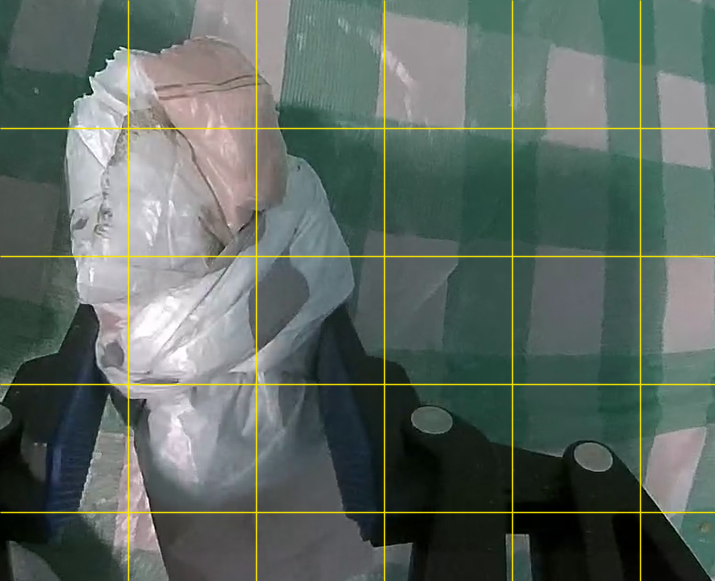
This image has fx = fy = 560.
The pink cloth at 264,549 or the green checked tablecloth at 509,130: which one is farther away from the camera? the green checked tablecloth
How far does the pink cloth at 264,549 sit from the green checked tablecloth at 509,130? 14.0 centimeters
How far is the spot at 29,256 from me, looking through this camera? 13.8 centimeters
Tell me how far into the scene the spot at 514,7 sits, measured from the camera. 17.0 centimeters
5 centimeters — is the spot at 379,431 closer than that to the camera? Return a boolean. false
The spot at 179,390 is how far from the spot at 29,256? 8.3 centimeters
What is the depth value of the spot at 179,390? 8.9 centimeters
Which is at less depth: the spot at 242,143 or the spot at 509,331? the spot at 242,143
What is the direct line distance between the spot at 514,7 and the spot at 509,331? 10.6 centimeters
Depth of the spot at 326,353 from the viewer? 10.4 centimeters
